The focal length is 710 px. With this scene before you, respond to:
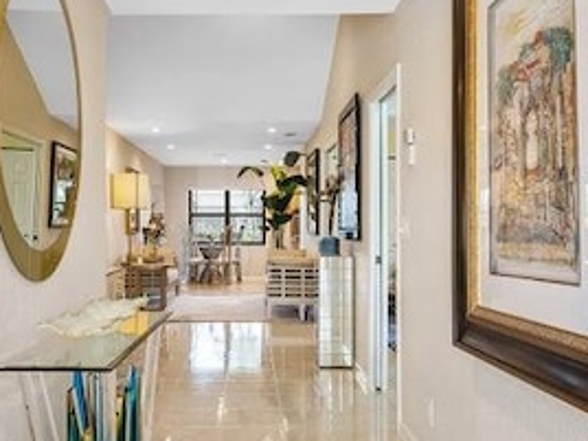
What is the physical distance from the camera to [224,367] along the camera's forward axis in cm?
592

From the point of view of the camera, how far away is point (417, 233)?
3676 millimetres

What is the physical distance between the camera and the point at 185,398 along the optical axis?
15.8ft

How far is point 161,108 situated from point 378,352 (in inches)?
204

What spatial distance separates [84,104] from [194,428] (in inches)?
77.1

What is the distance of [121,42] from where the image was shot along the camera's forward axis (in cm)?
692

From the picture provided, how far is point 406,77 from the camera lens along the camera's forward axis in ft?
12.9

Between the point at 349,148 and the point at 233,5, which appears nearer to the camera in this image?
the point at 233,5

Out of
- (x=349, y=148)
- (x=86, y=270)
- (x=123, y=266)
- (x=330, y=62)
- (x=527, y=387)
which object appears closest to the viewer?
(x=527, y=387)

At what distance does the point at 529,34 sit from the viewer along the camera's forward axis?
207cm

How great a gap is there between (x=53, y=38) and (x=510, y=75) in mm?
1746

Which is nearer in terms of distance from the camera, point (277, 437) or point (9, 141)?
point (9, 141)

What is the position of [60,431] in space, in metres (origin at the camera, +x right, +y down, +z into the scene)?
(-0.96, 0.86, 2.83)

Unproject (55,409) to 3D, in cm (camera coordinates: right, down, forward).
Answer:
(-97, 77, 282)

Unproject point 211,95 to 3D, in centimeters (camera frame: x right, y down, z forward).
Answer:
(-102, -151, 859)

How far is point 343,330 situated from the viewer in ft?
19.6

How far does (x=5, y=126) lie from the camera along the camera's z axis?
2.28 metres

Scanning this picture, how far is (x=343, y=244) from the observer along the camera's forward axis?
6.15 m

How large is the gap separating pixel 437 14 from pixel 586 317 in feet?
6.32

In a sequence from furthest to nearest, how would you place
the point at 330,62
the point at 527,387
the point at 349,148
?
the point at 330,62
the point at 349,148
the point at 527,387

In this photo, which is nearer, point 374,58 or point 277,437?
point 277,437

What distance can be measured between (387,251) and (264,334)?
2995 mm

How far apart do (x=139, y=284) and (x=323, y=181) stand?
3.03m
